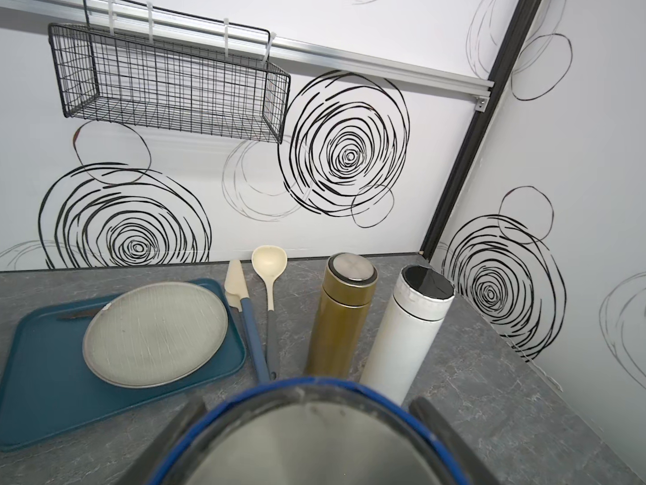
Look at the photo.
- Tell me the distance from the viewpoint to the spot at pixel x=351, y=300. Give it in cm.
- 34.3 cm
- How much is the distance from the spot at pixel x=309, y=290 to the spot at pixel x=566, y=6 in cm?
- 71.3 cm
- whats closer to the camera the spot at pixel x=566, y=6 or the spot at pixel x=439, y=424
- The spot at pixel x=439, y=424
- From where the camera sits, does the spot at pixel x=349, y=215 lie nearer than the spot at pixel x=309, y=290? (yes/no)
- No
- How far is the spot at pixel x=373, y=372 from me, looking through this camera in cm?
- 41.4 cm
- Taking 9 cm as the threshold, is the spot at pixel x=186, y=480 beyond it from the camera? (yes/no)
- No
